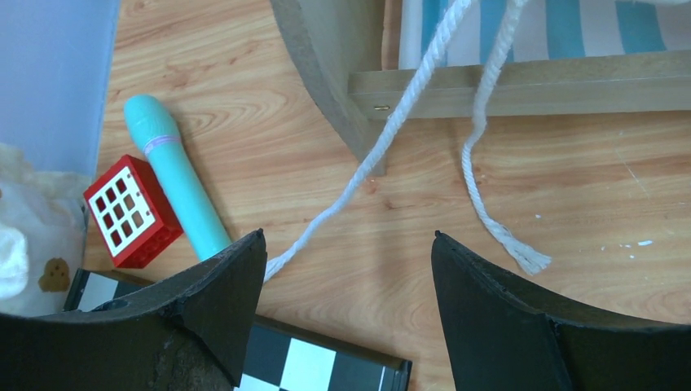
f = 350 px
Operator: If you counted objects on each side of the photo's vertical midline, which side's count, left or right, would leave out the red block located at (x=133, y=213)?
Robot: Right.
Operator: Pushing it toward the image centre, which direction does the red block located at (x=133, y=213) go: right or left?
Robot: Right.
